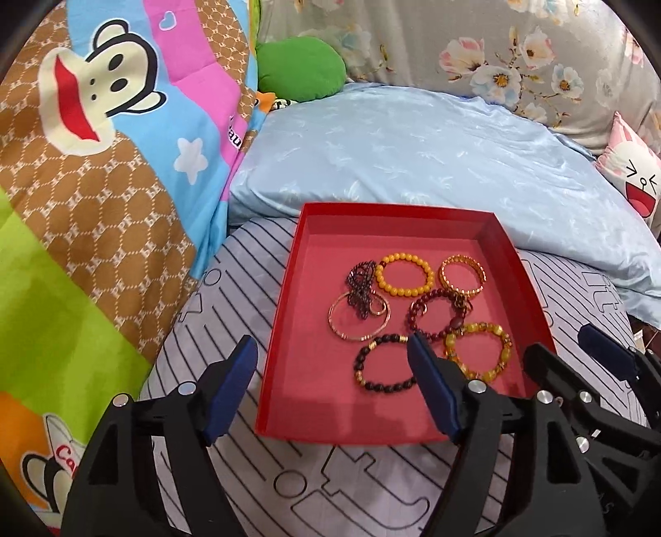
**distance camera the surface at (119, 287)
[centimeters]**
18.2

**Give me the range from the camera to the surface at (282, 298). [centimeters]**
20.3

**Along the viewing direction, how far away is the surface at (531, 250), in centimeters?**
28.8

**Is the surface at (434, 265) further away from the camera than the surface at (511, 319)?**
Yes

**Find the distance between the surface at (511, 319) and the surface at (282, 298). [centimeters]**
23.4

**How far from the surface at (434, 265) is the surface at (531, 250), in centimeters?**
17.8

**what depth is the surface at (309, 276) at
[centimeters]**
27.5

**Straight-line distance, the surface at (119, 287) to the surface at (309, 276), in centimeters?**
20.3

